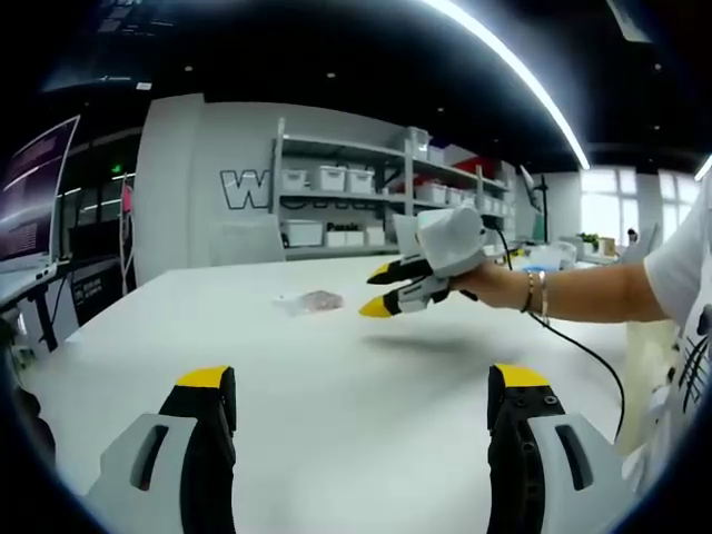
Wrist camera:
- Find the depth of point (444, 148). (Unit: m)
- 3.625m
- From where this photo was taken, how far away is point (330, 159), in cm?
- 282.0cm
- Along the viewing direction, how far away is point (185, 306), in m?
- 0.410m
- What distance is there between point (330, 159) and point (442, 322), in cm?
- 288.2cm
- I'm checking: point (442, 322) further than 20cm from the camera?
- yes
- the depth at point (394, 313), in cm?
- 29.9cm
